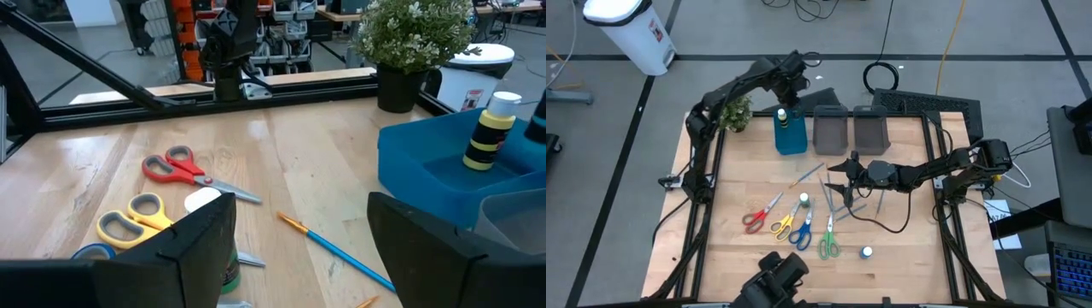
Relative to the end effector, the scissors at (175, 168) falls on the left.
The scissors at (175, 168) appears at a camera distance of 0.38 metres.
